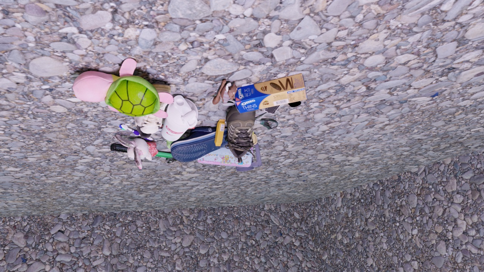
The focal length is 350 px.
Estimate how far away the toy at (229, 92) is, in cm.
100.3
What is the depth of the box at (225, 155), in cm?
136.8
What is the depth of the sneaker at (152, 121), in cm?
99.8
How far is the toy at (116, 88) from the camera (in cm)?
86.9
